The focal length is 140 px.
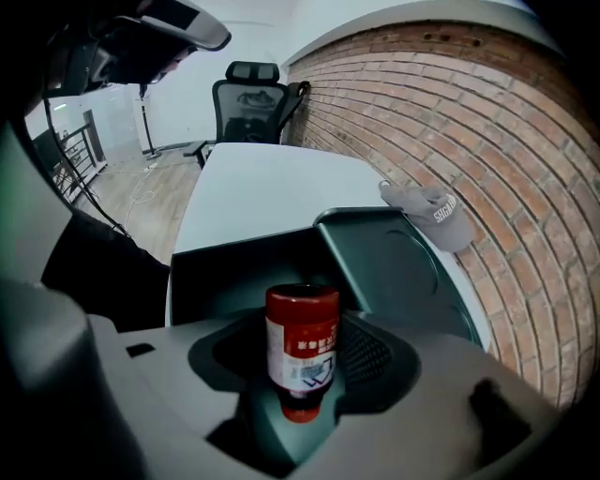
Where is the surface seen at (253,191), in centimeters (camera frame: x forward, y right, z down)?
(24.7, -9.1, -9.0)

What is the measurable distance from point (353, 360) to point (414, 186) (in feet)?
1.758

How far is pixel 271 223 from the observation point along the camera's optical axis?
210mm

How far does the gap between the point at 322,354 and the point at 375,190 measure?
0.436m

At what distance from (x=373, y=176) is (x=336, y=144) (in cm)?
45.3

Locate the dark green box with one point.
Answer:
(282, 267)

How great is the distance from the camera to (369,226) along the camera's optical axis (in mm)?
139

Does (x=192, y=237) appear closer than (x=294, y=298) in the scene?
No

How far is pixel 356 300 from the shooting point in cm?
9.1

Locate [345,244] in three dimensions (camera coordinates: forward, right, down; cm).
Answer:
(11.7, 3.6, 0.4)

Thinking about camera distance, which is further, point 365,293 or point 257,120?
point 257,120

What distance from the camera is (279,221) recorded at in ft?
0.710

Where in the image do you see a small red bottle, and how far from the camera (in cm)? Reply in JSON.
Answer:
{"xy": [302, 350], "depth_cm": 6.5}

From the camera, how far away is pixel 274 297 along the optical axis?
72 millimetres

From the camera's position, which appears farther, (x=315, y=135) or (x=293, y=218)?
(x=315, y=135)

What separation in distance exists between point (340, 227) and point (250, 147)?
416 millimetres

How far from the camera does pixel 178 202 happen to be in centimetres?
111.5

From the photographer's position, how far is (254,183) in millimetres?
263

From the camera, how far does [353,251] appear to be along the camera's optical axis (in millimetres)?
114
